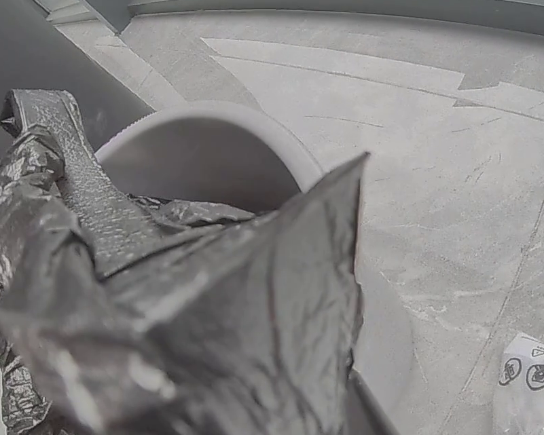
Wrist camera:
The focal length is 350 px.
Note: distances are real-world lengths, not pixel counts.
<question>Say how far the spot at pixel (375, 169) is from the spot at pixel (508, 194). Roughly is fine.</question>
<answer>0.14 m</answer>
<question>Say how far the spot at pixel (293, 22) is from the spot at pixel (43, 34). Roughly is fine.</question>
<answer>0.38 m</answer>
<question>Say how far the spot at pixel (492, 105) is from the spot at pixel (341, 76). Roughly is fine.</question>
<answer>0.20 m</answer>
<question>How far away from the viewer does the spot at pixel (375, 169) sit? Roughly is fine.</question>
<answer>0.37 m</answer>
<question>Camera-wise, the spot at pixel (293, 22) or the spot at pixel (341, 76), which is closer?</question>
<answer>the spot at pixel (341, 76)</answer>
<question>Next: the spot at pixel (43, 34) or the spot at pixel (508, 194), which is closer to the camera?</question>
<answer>the spot at pixel (508, 194)</answer>
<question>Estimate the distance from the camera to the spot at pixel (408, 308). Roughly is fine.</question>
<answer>0.30 m</answer>
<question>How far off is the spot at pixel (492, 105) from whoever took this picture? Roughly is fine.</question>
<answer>0.31 m</answer>
